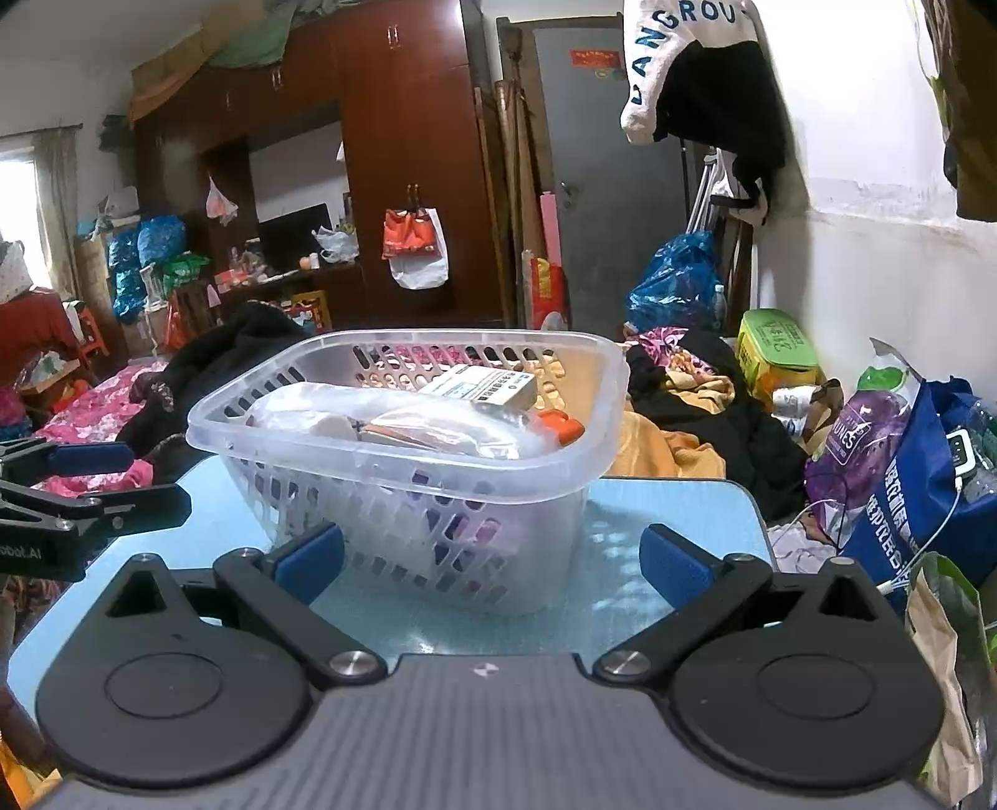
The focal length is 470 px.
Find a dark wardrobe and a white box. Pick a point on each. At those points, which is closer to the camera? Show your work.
Dark wardrobe: pixel (405, 156), depth ≈ 218.0 cm
White box: pixel (480, 382), depth ≈ 33.8 cm
Compare the depths: 33.8 < 218.0
Closer to the camera: white box
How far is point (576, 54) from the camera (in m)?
1.985
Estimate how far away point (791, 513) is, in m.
0.729
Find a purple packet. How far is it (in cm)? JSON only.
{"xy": [860, 448], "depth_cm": 61.1}
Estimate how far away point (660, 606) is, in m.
0.267
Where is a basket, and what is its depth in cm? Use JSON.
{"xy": [398, 461], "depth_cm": 21.4}
